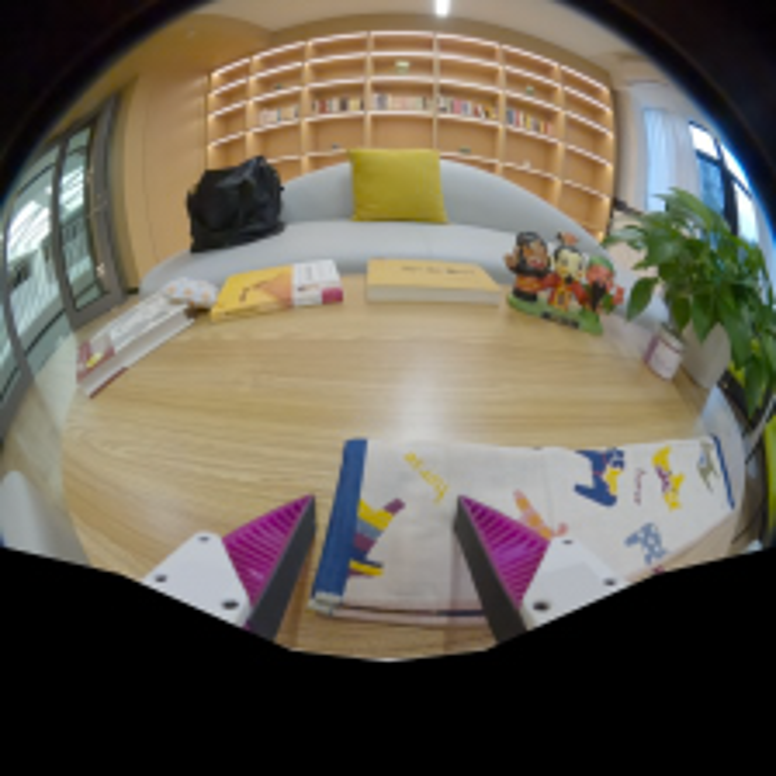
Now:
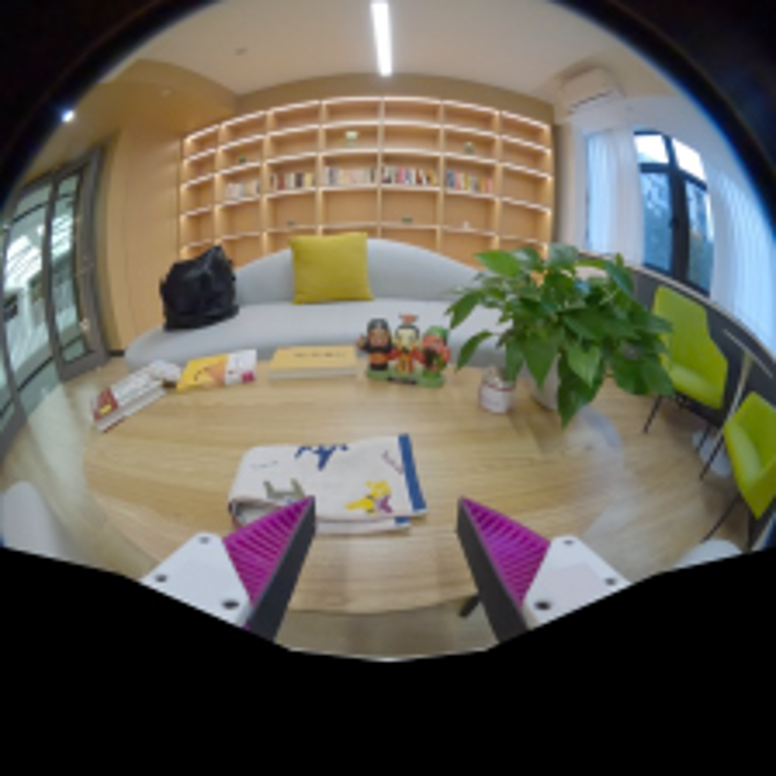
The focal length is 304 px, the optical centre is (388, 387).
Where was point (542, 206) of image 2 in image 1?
[603, 159]
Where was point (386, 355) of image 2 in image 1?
[539, 281]
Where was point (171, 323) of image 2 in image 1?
[200, 244]
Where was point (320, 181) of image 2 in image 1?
[368, 106]
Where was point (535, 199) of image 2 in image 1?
[596, 151]
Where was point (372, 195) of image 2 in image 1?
[427, 123]
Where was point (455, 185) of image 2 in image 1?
[515, 124]
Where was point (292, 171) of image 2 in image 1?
[336, 96]
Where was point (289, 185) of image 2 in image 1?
[332, 109]
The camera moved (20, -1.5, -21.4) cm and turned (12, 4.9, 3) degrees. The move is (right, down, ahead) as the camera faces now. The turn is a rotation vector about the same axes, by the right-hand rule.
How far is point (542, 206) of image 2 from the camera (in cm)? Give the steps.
Match in image 1: (603, 159)
Lens distortion: too large to triangulate
Estimated depth ≈ 235.4 cm
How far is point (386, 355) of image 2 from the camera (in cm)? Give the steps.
Match in image 1: (539, 281)
Lens distortion: too large to triangulate
Estimated depth ≈ 67.6 cm
